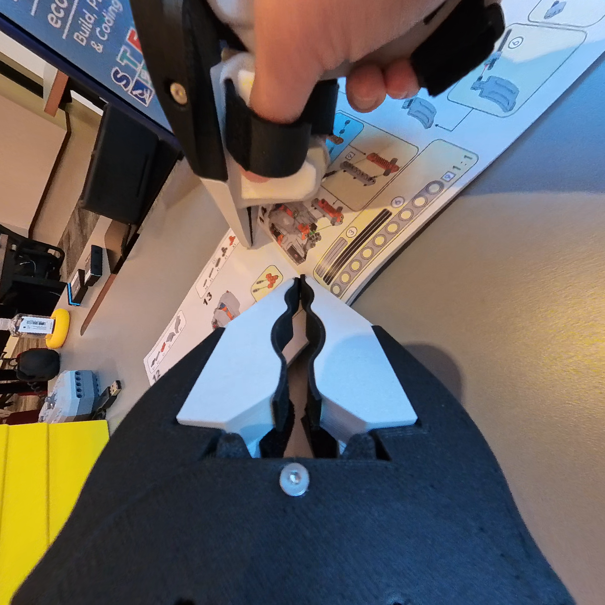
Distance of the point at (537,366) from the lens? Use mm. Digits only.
91
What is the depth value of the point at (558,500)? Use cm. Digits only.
8.2
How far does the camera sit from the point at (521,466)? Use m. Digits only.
0.089
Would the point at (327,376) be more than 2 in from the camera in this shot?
Yes
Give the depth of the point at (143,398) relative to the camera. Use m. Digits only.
0.071
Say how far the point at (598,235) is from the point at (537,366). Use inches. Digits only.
2.0
